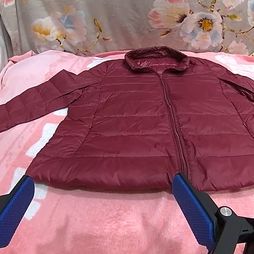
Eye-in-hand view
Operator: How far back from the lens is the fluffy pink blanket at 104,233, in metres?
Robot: 0.195 m
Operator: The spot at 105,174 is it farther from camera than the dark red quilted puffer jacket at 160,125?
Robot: no
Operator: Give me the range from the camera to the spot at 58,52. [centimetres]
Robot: 71.7 cm
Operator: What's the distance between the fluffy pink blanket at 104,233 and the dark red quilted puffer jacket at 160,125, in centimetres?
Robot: 21.9 cm
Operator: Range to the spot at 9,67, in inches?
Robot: 24.0 in
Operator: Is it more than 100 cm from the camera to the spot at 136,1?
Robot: no
